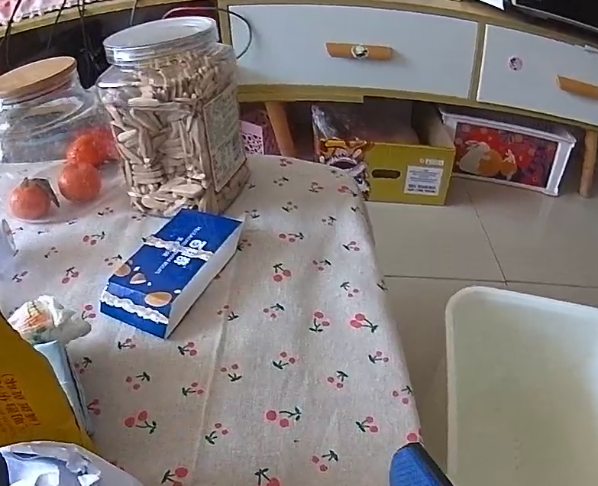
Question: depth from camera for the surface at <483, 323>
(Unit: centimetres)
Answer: around 41.2 centimetres

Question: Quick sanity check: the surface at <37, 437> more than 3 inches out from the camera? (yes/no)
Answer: yes

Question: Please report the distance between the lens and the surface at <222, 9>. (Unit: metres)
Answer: around 0.798 metres

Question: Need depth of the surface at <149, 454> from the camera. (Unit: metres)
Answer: around 0.223 metres

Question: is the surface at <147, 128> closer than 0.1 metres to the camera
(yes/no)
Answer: no

